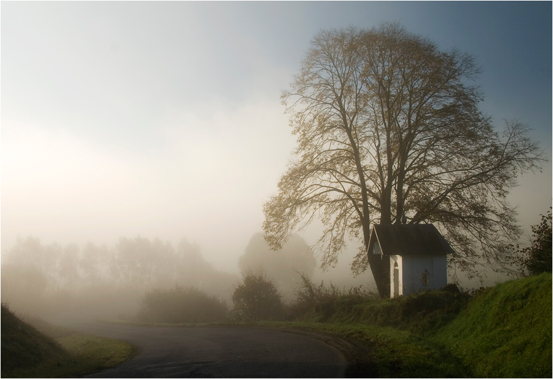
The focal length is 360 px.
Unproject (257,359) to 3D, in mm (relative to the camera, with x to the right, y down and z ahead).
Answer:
(-589, 5159, 10969)

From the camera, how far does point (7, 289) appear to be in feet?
179

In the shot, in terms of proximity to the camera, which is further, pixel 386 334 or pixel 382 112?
pixel 382 112

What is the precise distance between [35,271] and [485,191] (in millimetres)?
65072

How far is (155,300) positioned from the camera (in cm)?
3728

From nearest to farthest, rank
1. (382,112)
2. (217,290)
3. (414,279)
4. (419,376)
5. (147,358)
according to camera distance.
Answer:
(419,376) < (147,358) < (414,279) < (382,112) < (217,290)

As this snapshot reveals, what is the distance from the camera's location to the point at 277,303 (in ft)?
96.4

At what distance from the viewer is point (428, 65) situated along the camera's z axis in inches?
798

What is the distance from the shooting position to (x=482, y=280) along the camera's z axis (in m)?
15.8

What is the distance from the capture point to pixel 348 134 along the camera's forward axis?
2166cm

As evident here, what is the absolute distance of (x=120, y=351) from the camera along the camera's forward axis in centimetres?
1473

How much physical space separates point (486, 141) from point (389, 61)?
6.97 meters

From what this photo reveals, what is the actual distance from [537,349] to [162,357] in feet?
36.5

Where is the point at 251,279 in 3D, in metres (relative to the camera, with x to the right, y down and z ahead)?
(-2.04, 7.42, 29.61)

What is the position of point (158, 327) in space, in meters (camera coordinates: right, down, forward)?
(-9.06, 10.59, 27.62)

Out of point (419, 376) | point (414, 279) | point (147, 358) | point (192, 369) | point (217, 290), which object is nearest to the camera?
point (419, 376)

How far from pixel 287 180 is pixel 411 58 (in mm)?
9883

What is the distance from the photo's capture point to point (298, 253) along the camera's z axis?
231 feet

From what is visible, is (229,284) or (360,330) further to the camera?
(229,284)

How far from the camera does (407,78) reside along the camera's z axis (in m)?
20.7

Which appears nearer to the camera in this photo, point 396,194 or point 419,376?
point 419,376

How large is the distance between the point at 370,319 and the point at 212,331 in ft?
29.8

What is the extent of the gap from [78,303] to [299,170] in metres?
55.6
